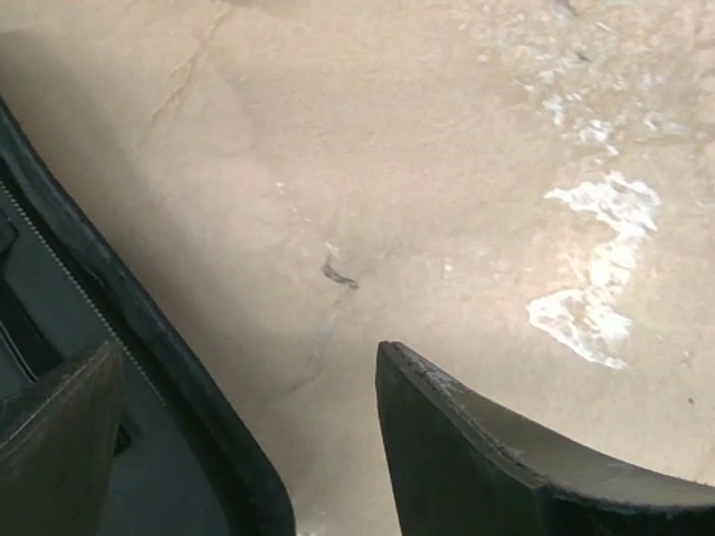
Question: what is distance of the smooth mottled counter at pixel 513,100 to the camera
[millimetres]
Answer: 222

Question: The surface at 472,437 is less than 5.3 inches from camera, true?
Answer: yes

